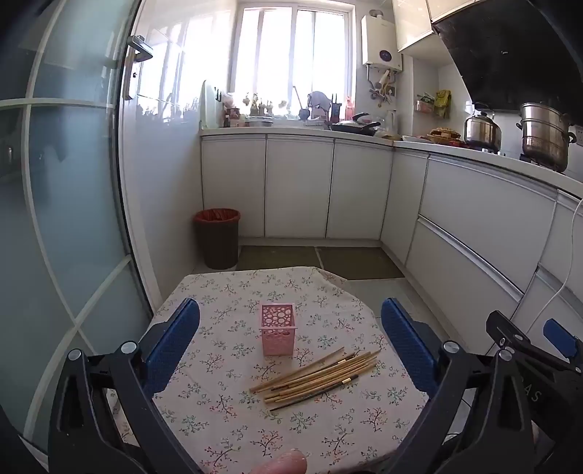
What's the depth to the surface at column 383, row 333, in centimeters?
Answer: About 52.7 centimeters.
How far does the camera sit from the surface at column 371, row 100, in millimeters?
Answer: It's 1588 millimeters away.
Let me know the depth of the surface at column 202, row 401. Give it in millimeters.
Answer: Close to 324 millimeters.
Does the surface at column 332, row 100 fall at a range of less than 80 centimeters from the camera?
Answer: no
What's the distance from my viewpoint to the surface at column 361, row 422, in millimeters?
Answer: About 299 millimeters.
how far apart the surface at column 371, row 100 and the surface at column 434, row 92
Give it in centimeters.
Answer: ~58.0 centimeters
